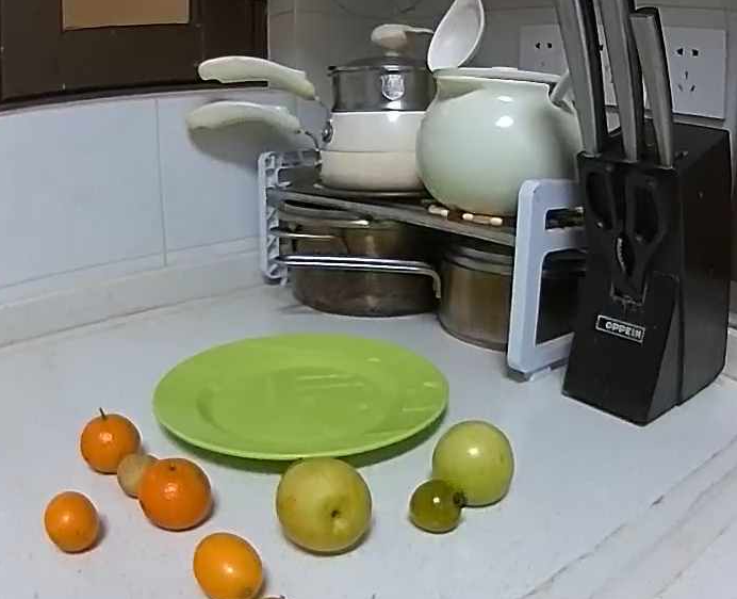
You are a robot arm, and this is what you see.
[request] Find the depth of the green plate at <299, 397>.
[reply] It's roughly 50.6 centimeters from the lens.
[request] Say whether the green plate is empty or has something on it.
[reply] The green plate is empty.
[request] Kindly provide the distance between the small dark green fruit at <436, 506> and the pale green apple at <472, 462>.
[reply] Roughly 3.6 centimeters in a straight line.
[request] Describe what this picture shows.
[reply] A kitchen counter holds a green plate with orange and green fruits in front of it, with a rack of pots and a black knife block behind.
[request] Please compare the small dark green fruit at <436, 506> and pixel <132, 135> and say which is nearer to the camera.
[reply] The small dark green fruit at <436, 506>, it seems.
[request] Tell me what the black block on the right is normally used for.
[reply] Storing kitchen knives and scissors
[request] Find the distance between the yellow-green pear-like fruit at <323, 506> and the camera.
[reply] It's about 31.1 centimeters away.
